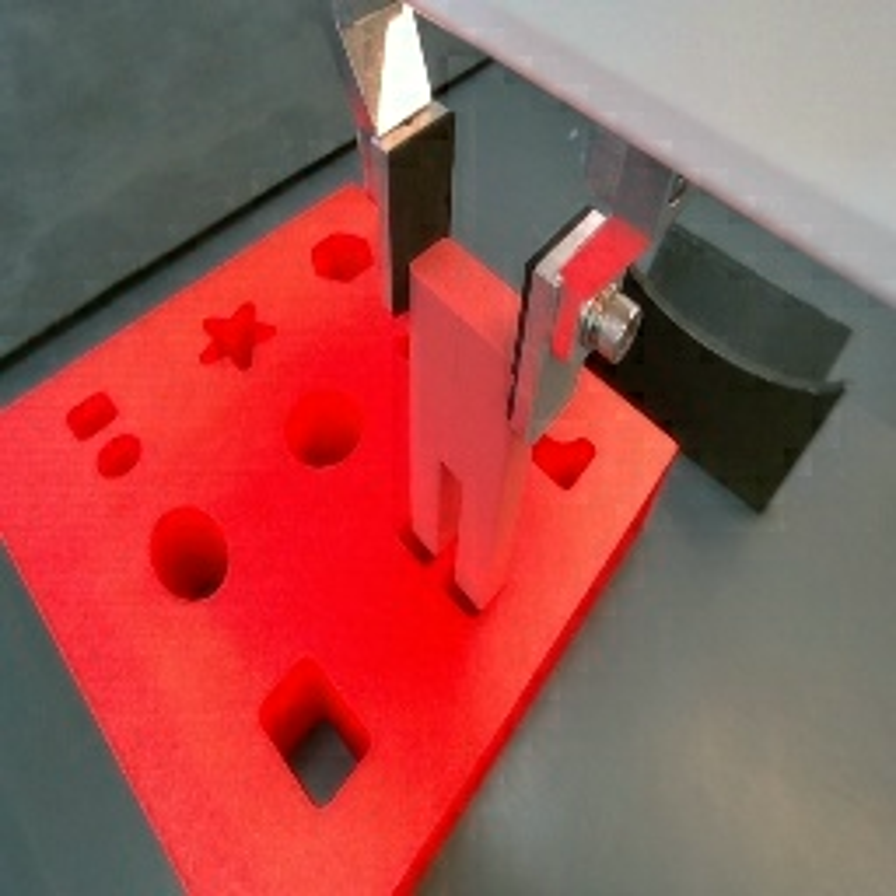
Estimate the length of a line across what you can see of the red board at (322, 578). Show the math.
Physical size ≈ 23.4 cm
Edge pixels: (63, 371), (509, 728)
Size in pixels = √((509 − 63)² + (728 − 371)²) = 571 px
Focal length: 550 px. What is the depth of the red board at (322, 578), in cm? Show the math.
Depth = focal length × physical size ÷ size in pixels = 550 × 23.4 ÷ 571 = 22.5 cm
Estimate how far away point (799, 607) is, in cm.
27.3
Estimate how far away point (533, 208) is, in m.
0.425
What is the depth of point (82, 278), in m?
0.337
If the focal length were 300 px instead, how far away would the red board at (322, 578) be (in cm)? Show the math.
Depth = focal length × physical size ÷ size in pixels = 300 × 23.4 ÷ 571 = 12.3 cm
